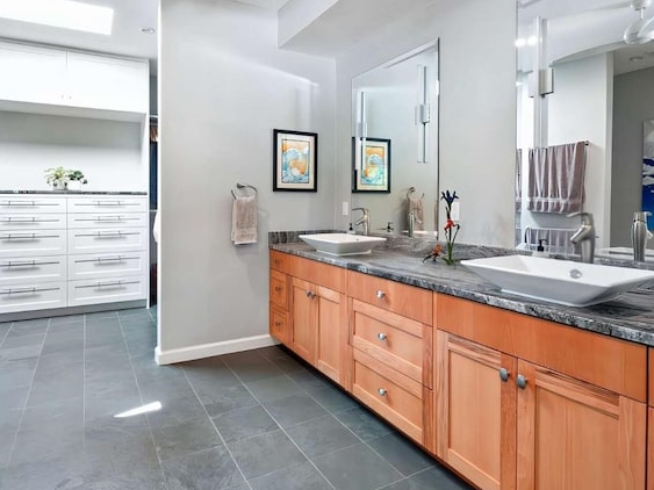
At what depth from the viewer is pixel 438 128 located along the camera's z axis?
2561 millimetres

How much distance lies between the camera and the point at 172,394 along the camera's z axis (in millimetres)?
2493

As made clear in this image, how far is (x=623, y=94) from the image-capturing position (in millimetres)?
1736

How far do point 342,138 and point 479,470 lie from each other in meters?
2.56

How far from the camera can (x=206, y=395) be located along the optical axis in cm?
248

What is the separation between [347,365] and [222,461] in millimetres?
816

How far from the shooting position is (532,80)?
6.65 feet

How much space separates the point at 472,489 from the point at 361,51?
9.28ft

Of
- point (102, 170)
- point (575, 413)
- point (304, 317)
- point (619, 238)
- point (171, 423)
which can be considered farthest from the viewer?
point (102, 170)

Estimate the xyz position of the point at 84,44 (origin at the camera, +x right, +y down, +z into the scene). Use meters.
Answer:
(-2.26, -1.86, 3.92)

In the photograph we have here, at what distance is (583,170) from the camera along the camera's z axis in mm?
1853

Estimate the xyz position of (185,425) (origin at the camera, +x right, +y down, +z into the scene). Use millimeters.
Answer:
(-716, 912, 2137)

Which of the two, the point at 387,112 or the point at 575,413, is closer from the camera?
the point at 575,413

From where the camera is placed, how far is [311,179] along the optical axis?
3.47 metres

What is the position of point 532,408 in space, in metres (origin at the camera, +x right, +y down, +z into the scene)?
(0.64, 0.51, 1.35)

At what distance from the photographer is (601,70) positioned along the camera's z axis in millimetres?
1803

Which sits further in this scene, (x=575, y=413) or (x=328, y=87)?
(x=328, y=87)

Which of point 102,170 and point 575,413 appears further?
point 102,170

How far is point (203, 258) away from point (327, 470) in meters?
1.78

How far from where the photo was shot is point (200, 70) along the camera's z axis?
2973 mm

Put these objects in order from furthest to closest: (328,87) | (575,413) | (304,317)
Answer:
1. (328,87)
2. (304,317)
3. (575,413)

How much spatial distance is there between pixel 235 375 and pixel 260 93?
2.05 meters

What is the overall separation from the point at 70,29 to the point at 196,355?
9.71 ft
